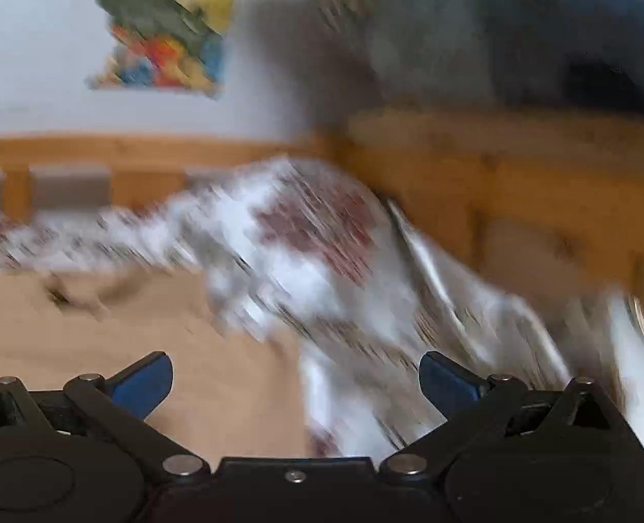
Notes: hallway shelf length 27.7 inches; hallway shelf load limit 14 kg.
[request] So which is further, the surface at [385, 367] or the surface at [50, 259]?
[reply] surface at [50, 259]
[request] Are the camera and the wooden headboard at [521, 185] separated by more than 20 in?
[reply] No
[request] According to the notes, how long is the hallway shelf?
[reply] 27.7 inches
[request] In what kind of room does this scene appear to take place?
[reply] A bedroom
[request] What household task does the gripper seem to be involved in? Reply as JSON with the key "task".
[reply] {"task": "making or tidying a bed"}
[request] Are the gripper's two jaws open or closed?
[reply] Open
